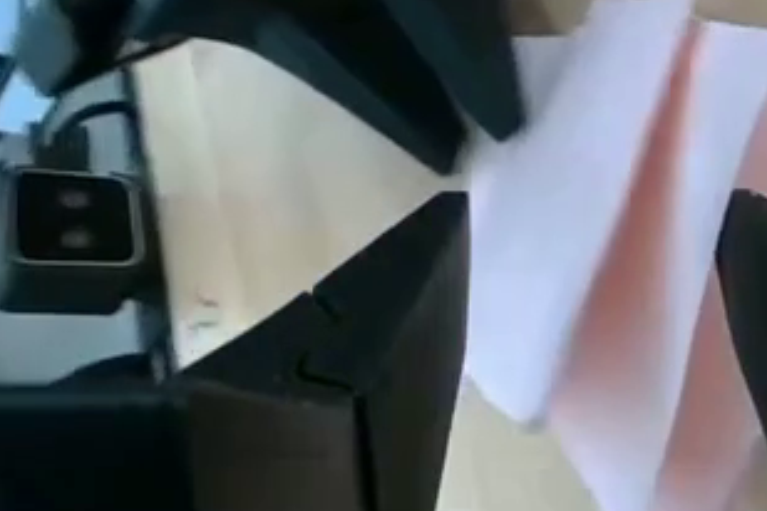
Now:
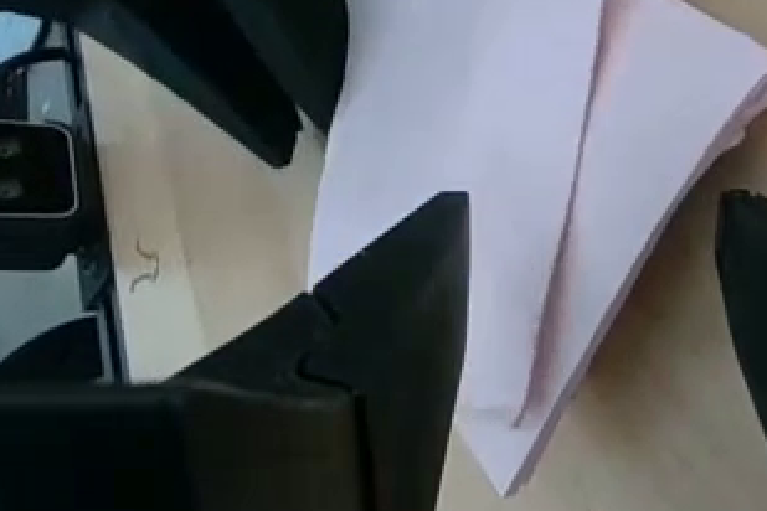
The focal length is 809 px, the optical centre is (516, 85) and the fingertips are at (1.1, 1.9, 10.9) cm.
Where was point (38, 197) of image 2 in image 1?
[102, 246]
